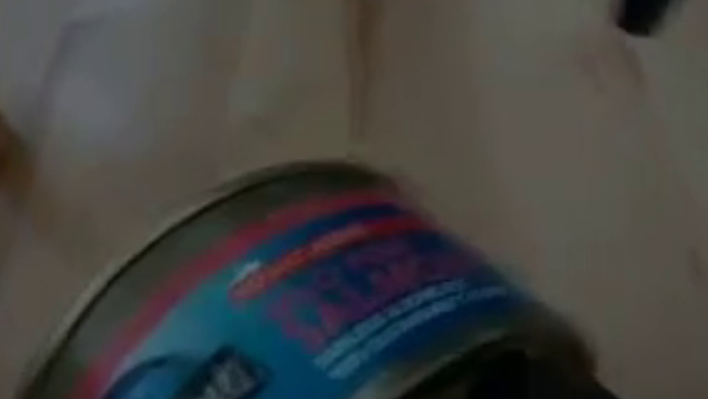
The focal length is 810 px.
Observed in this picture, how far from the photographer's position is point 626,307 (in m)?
0.181

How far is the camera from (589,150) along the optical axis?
223mm

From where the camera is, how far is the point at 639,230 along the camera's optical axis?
19.6 centimetres

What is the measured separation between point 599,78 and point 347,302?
0.557ft

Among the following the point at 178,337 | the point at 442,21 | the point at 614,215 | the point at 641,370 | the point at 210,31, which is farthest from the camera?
the point at 210,31

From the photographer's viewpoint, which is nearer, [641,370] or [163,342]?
[163,342]

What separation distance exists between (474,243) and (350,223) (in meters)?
0.102

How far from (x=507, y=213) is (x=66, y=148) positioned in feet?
0.575

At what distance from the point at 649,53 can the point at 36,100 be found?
0.241 meters

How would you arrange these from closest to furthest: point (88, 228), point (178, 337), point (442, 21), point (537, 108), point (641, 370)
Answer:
point (178, 337) < point (641, 370) < point (537, 108) < point (88, 228) < point (442, 21)

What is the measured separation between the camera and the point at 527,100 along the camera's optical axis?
24.8 centimetres

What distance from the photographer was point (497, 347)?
0.329 ft

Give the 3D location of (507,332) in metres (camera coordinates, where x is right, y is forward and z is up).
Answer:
(0.020, 0.102, -0.017)

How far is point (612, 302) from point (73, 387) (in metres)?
0.121

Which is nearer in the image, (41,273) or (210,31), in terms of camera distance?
(41,273)

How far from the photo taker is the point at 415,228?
0.388ft

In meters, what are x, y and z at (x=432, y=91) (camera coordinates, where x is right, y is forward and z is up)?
(0.027, 0.268, 0.035)

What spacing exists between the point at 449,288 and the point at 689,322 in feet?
0.303

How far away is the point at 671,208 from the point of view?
198 millimetres

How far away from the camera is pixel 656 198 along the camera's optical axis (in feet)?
0.663

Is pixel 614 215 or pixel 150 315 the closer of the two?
pixel 150 315

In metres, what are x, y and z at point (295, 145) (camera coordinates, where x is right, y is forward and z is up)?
(-0.018, 0.269, 0.017)

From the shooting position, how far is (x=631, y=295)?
7.18 inches
